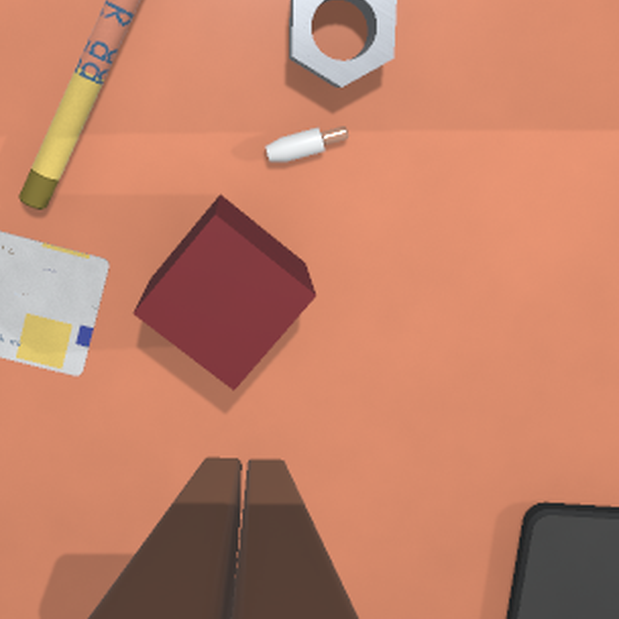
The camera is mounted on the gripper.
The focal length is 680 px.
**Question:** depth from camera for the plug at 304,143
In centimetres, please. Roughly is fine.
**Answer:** About 26 cm.

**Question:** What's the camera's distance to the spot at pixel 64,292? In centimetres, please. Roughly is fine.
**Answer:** It's roughly 28 cm from the lens.

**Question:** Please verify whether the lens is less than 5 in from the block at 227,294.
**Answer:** No

